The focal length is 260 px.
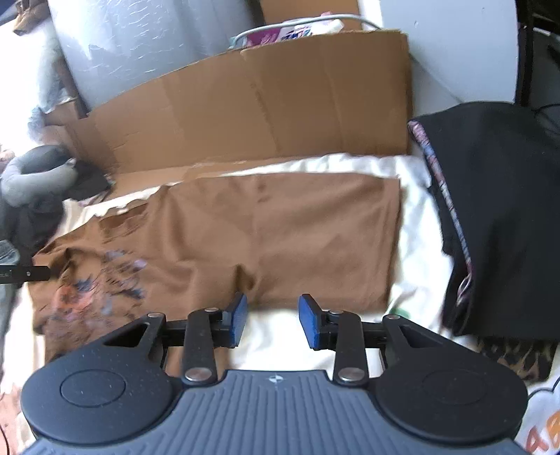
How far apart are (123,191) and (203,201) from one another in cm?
34.3

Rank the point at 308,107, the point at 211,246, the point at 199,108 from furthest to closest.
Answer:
the point at 199,108, the point at 308,107, the point at 211,246

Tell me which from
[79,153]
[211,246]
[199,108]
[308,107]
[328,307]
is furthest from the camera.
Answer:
[79,153]

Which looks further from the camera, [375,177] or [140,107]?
[140,107]

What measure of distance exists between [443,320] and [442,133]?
0.176 m

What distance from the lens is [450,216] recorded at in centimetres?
17.6

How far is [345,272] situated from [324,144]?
0.249 metres

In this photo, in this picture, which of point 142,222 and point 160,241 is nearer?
point 160,241

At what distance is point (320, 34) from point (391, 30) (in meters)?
0.094

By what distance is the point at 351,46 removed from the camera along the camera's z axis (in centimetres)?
26.4

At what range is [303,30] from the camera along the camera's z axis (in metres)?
0.323

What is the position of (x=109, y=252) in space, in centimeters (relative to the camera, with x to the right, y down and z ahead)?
(-25.3, 2.4, 32.9)

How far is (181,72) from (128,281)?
14.65 inches

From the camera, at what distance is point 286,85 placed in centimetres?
34.5

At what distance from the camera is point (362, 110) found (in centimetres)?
33.8

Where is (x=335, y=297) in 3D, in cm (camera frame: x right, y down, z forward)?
(5.2, 5.6, 23.2)

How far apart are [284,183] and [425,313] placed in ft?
0.809

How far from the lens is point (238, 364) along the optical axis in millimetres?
215

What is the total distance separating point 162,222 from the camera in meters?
0.376

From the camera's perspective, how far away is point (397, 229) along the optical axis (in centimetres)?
26.6

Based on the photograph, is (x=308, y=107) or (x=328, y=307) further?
(x=308, y=107)

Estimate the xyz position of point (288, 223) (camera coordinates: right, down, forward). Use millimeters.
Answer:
(12, -16, 311)

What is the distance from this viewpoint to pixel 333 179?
33.3 cm
